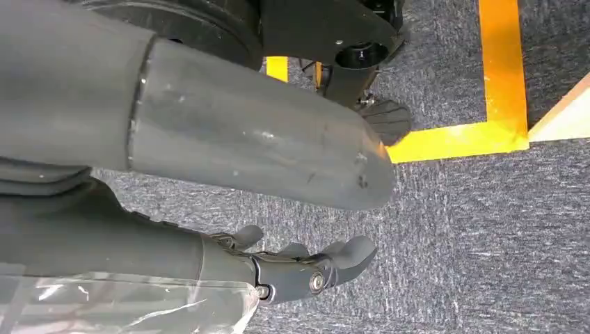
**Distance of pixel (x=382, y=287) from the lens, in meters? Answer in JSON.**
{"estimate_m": 0.617}

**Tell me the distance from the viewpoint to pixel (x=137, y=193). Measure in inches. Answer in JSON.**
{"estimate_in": 37.8}

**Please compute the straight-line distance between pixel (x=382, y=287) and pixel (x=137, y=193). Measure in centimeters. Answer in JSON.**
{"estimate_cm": 78.4}

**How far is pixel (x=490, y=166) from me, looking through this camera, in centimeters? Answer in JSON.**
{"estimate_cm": 55.7}

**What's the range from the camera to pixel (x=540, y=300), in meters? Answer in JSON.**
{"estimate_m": 0.507}

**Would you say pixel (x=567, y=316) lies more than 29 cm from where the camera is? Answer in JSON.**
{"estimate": true}

